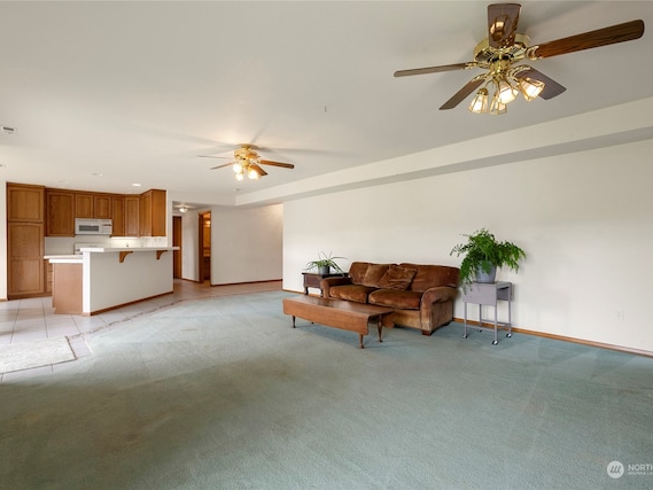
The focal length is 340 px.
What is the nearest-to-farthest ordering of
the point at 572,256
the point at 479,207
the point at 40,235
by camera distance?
1. the point at 572,256
2. the point at 479,207
3. the point at 40,235

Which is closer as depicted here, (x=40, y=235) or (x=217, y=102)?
(x=217, y=102)

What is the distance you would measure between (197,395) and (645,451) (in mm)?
2912

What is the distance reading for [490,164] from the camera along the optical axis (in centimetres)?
459

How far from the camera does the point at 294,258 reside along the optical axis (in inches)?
323

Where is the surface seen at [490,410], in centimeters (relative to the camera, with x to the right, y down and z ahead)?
(116, 117, 238)

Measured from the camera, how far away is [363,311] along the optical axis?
393cm

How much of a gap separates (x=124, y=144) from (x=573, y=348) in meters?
5.93

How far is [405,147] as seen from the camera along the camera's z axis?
4.60 meters

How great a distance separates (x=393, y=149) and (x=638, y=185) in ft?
9.02

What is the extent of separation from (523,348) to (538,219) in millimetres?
1658

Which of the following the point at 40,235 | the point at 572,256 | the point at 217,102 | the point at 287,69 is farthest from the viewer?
the point at 40,235

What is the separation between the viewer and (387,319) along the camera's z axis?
4.18 meters

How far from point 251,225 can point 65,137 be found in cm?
599

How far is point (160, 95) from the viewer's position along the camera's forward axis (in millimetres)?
2910

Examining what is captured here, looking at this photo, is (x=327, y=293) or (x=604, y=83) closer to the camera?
(x=604, y=83)

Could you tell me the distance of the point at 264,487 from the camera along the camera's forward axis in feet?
5.36

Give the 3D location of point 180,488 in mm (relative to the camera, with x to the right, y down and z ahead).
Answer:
(-707, 1180, 1621)

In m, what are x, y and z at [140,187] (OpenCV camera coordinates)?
(-4.23, -1.31, 7.60)

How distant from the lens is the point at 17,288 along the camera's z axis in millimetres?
7150

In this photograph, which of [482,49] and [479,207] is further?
[479,207]

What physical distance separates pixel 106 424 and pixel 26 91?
275 centimetres

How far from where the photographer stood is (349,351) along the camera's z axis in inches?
144
